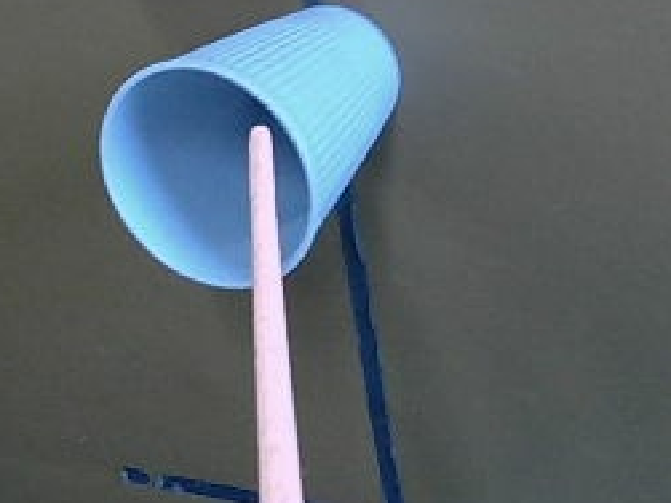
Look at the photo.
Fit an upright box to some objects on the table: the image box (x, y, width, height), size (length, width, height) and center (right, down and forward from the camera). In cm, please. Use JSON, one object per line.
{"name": "light blue cup", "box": [99, 5, 302, 284], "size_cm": [8.2, 8.0, 10.7], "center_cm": [-2.3, -4.9, 45.2]}

